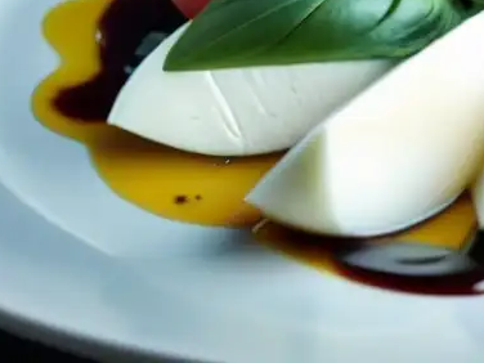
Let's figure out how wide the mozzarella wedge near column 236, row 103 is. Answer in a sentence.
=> I'd say 2.6 centimeters.
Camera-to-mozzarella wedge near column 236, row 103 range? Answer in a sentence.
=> The mozzarella wedge near column 236, row 103 sits about 42.6 centimeters away.
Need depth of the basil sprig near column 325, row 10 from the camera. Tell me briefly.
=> About 41.8 centimeters from the camera.
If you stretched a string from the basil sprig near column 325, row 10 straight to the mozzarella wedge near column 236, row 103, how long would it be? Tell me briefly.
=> Around 2.5 centimeters, point to point.
